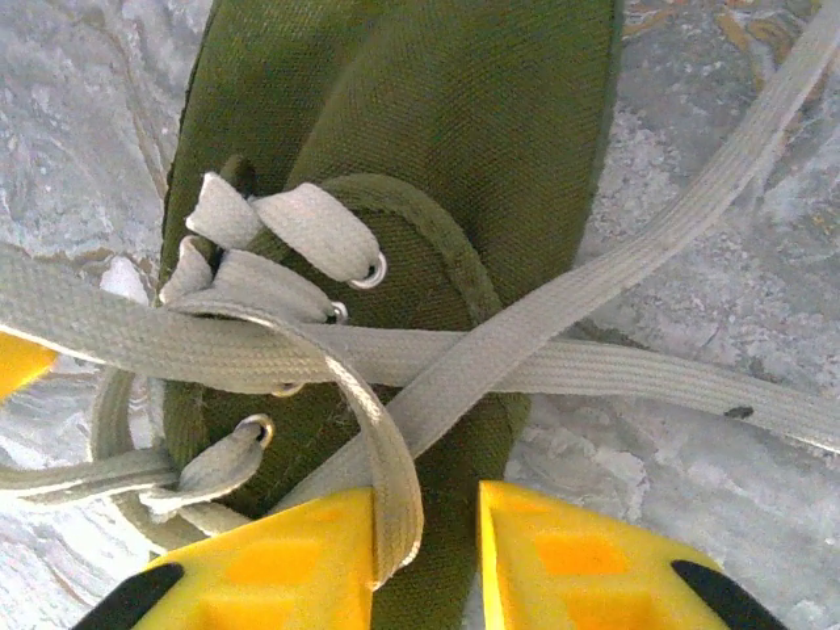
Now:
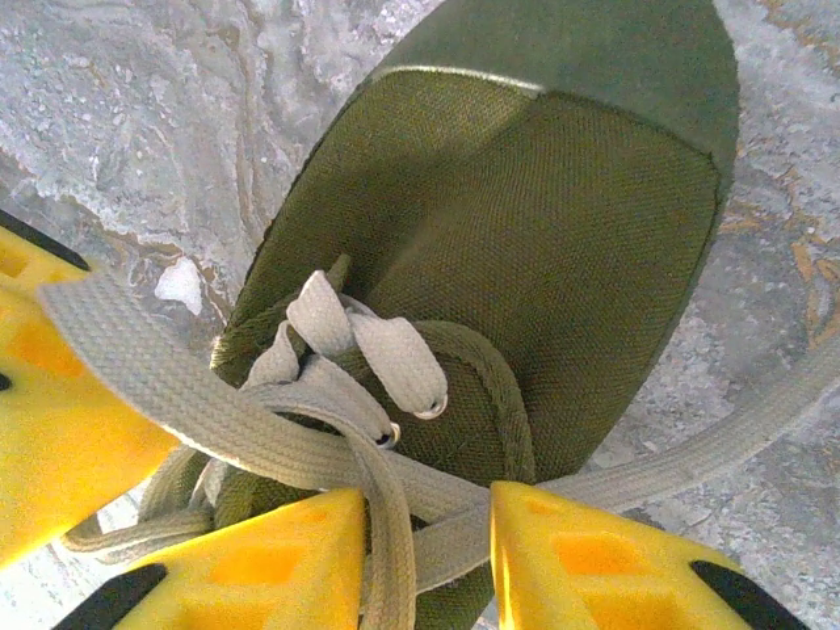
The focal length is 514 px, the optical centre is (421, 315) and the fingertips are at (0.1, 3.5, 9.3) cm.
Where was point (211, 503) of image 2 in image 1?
[160, 434]
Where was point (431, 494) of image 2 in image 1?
[394, 355]
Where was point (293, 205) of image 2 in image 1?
[187, 139]
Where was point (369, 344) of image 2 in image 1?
[277, 219]
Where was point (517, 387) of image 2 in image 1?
[457, 226]
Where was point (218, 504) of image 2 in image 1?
[167, 433]
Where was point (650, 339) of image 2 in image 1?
[587, 135]
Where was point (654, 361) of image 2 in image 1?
[599, 163]
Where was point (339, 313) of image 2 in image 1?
[239, 202]
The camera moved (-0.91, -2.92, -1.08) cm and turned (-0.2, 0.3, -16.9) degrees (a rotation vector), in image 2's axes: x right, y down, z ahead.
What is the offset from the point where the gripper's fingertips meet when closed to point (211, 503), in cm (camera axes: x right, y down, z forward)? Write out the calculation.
In image 1: (160, 434)
Lens distortion: small
With the camera's turn undone = (160, 434) rotated by (0.2, -0.3, 16.9) degrees = (134, 351)
Parallax in y = 351 − 503 = -152 px
Pixels from centre = 351 − 315 = 36 px
Depth = (focal length × move down − pixels from centre × move ahead) ÷ parallax = (514 × (-2.92) − 36 × (-1.08)) ÷ (-152) = (-1500.88 − (-38.88)) ÷ (-152) = -1462 ÷ (-152) = 9.6 cm
Right of the camera = (x − centre x) × depth ÷ focal length = (211 − 421) × 9.6 ÷ 514 = -3.9 cm
Down from the camera = (y − centre y) × depth ÷ focal length = (503 − 315) × 9.6 ÷ 514 = 3.5 cm
Offset = (right, down, depth) − fingertips = (-3.9, 3.5, 9.6) − (0.1, 3.5, 9.3) = (-4.0, 0.0, 0.3) cm
Would closing now pinch that exact spot? maybe
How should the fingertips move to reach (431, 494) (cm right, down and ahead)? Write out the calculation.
In image 1: (394, 355)
Lens distortion: small
With the camera's turn undone = (394, 355) rotated by (0.2, -0.3, 16.9) degrees = (381, 343)
Parallax in y = 343 − 494 = -151 px
Pixels from centre = 343 − 315 = 28 px
Depth = (focal length × move down − pixels from centre × move ahead) ÷ parallax = (514 × (-2.92) − 28 × (-1.08)) ÷ (-151) = (-1500.88 − (-30.24)) ÷ (-151) = -1470.64 ÷ (-151) = 9.7 cm
Right of the camera = (x − centre x) × depth ÷ focal length = (431 − 421) × 9.7 ÷ 514 = 0.2 cm
Down from the camera = (y − centre y) × depth ÷ focal length = (494 − 315) × 9.7 ÷ 514 = 3.4 cm
Offset = (right, down, depth) − fingertips = (0.2, 3.4, 9.7) − (0.1, 3.5, 9.3) = (0.1, -0.1, 0.4) cm
Would closing now pinch that exact spot? yes
